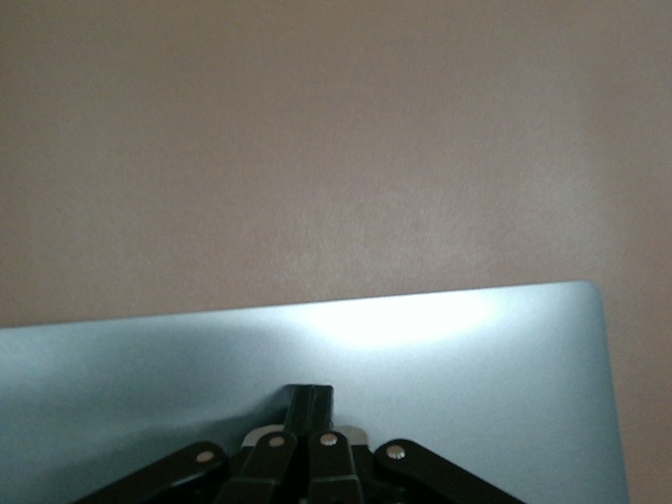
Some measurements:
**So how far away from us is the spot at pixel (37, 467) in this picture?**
14.5 centimeters

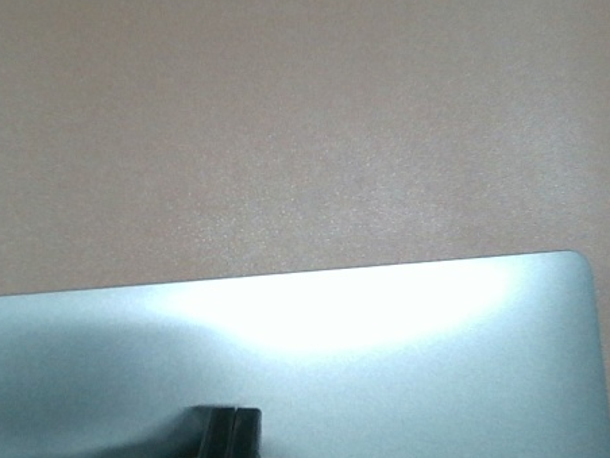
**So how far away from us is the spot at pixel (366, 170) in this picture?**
20.4 centimeters

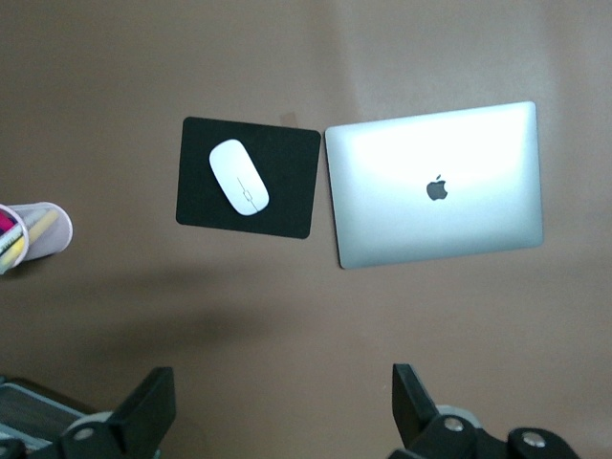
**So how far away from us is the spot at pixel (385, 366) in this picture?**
58.1 centimeters

